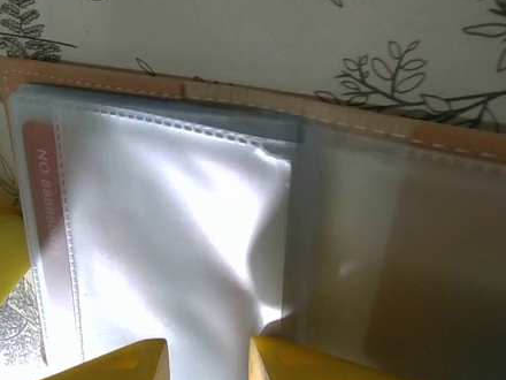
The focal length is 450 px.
depth from camera for the pinkish strip located at (47, 247)
Use centimetres. Leave out the unit.
Answer:
12.4
Estimate the sideways and vertical offset of the pinkish strip located at (47, 247) from the gripper's line of sight. Use centimetres.
Answer:
4.4 to the left, 0.5 up
